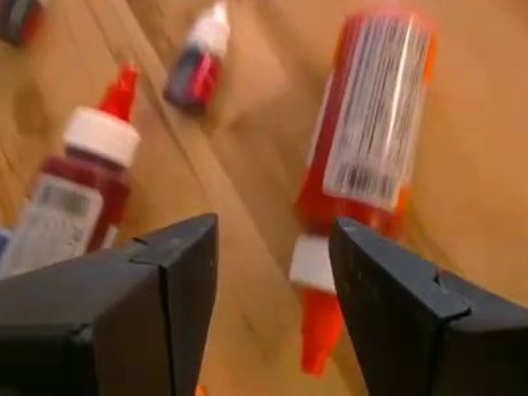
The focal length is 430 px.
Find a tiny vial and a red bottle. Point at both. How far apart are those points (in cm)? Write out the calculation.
Tiny vial: pixel (194, 74), depth ≈ 17.1 cm
Red bottle: pixel (70, 222), depth ≈ 14.7 cm
Difference in the image plane ≈ 6.9 cm
Depth difference = 17.1 - 14.7 = 2.4 cm
Distance = √(difference in the image plane² + depth difference²) = √(6.9² + 2.4²) = 7.3 cm
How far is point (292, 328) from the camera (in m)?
0.152
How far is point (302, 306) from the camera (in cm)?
15.4
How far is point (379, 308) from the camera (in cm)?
7.8
